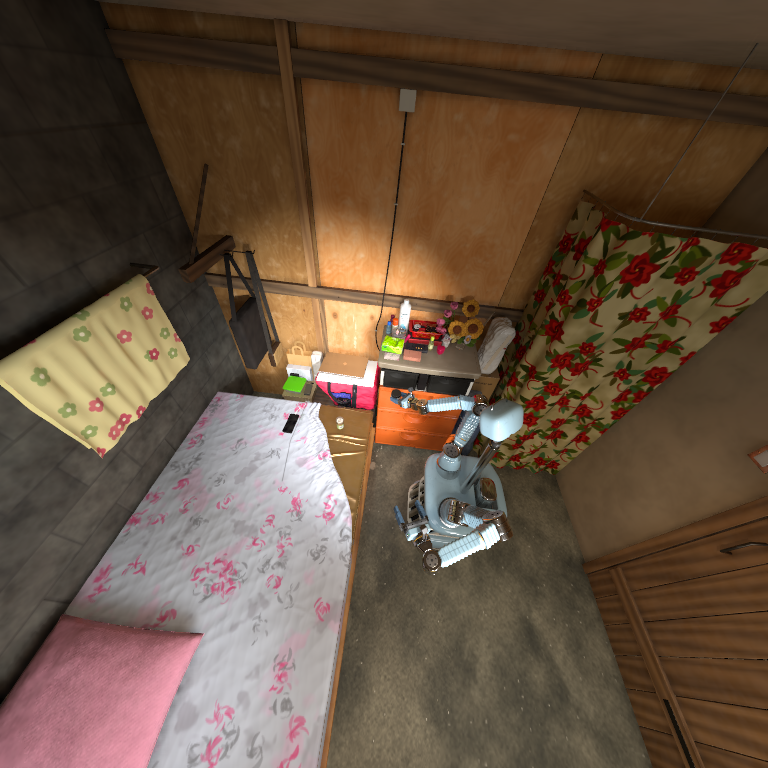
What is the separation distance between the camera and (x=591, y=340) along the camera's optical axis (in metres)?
1.426

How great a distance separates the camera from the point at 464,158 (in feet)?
4.446

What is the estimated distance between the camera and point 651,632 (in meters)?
1.441

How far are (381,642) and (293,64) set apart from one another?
9.482 ft

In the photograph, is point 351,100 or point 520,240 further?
point 520,240

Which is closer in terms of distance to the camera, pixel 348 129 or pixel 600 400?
pixel 348 129

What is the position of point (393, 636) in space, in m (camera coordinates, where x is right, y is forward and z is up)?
(0.056, 1.624, -1.477)

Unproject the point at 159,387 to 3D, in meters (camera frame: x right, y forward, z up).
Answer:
(-1.178, 1.457, -0.018)

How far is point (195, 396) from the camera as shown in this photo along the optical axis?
1966 mm

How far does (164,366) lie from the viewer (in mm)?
1477

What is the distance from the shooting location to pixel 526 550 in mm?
1990

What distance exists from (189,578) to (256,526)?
34.6 cm

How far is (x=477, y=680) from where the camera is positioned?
5.006ft

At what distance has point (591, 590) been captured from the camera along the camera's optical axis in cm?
185.2

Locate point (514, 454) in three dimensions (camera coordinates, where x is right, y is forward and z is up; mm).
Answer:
(1070, 2277, -578)

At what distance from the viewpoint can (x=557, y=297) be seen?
1.459 meters

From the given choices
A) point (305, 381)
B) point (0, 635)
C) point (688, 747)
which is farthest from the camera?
point (305, 381)

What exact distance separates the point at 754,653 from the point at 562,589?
88.3 cm

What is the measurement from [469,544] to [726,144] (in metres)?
2.064

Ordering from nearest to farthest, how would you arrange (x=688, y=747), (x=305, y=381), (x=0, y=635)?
(x=0, y=635) < (x=688, y=747) < (x=305, y=381)

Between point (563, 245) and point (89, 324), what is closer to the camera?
point (89, 324)

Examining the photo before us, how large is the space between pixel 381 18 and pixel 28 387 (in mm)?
1700

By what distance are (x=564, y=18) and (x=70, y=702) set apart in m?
2.630
